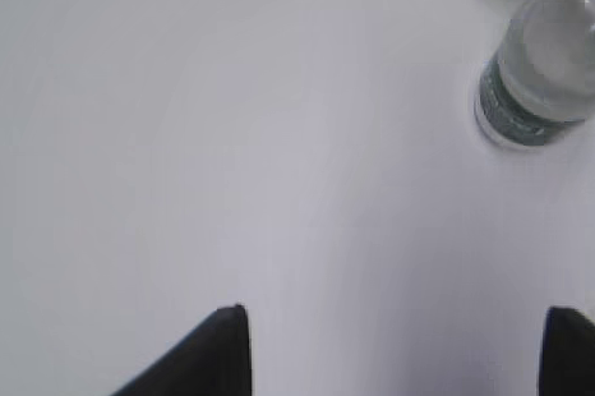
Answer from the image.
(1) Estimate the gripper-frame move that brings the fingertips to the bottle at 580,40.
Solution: It's 74 millimeters to the right, 37 millimeters up and 148 millimeters forward in the gripper's frame.
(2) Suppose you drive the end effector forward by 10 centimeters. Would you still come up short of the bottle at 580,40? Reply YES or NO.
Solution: YES
